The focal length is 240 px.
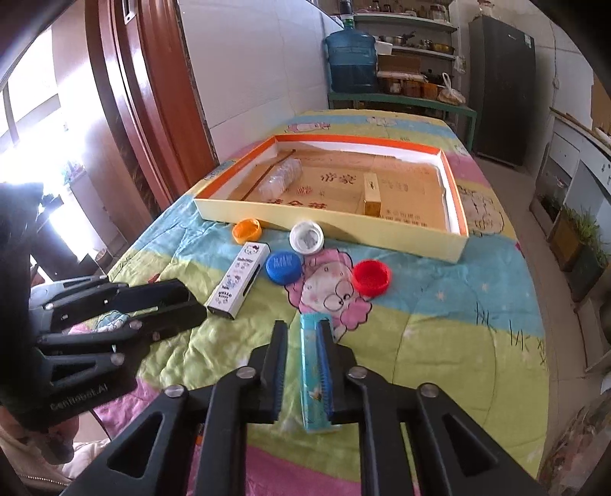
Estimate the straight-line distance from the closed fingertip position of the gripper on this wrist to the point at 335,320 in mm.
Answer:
44

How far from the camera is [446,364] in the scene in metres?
0.130

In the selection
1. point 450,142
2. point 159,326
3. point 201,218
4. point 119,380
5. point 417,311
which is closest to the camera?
point 119,380

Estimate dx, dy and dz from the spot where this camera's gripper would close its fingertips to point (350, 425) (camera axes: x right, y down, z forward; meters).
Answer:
(0.028, 0.059, -0.014)

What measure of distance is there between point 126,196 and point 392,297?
673 millimetres

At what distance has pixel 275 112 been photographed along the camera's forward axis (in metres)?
0.584

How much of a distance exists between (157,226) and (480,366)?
0.407 meters

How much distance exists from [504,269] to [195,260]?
12.60 inches

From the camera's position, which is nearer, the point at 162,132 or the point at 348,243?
the point at 348,243

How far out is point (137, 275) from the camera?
0.229 meters

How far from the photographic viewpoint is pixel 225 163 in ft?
1.335

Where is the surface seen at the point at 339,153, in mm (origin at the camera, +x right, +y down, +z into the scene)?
(62, -194, 364)

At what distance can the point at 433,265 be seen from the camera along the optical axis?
0.188 metres

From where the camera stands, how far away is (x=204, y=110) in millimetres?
345

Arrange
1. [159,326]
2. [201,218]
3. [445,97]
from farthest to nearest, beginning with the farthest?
1. [445,97]
2. [201,218]
3. [159,326]

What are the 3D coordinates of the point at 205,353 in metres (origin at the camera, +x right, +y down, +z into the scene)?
(-0.075, 0.066, 0.160)

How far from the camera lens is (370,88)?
940 mm

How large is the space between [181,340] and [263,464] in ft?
0.388

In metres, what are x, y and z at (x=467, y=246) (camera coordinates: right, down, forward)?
(0.168, -0.021, 0.197)

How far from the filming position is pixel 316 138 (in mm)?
367

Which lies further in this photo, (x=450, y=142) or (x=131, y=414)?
(x=450, y=142)

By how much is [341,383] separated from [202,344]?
0.130 m

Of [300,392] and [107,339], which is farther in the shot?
[300,392]

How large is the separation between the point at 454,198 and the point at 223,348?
272 mm

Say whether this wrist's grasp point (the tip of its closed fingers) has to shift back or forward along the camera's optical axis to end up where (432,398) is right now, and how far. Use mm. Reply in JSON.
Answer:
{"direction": "back", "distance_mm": 69}

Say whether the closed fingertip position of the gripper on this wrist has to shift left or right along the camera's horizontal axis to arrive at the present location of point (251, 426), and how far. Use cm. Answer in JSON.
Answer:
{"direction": "left", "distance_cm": 3.4}

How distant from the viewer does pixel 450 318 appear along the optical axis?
0.503 ft
